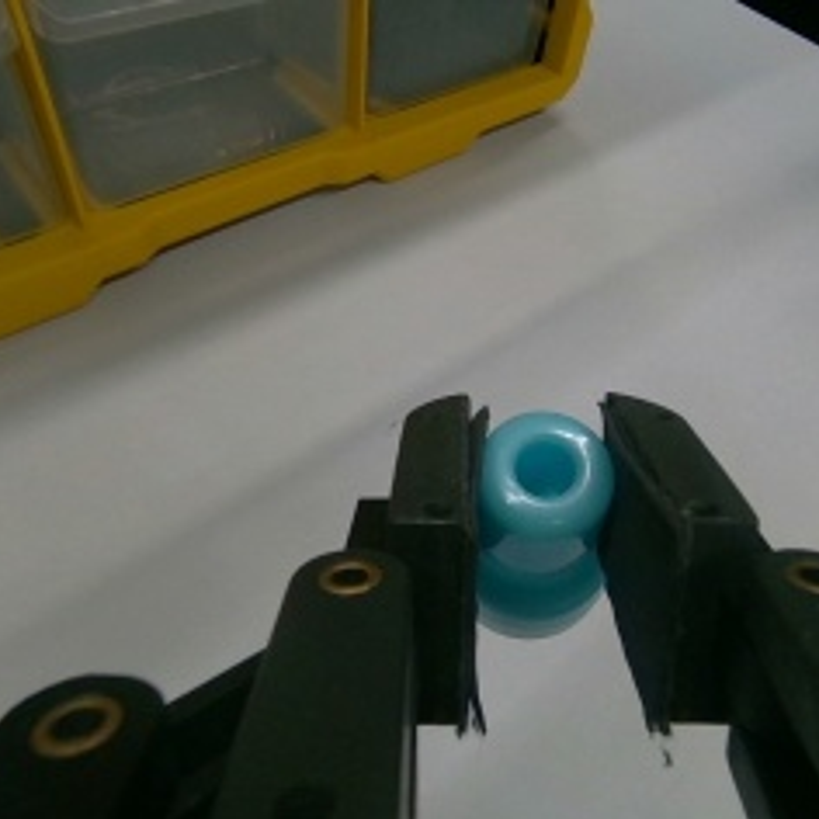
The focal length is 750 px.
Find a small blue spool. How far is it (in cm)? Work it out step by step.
Location: (546, 459)
Opposite edges: (546, 414), (546, 633)
Size in the image = 633 - 414 = 219 px
Real size ≈ 2.8 cm
Depth = focal length × real size / size in the image = 750 × 2.8 / 219 = 9.6 cm
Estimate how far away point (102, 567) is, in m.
0.21
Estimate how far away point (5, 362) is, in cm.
25.0
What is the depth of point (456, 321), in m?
0.29
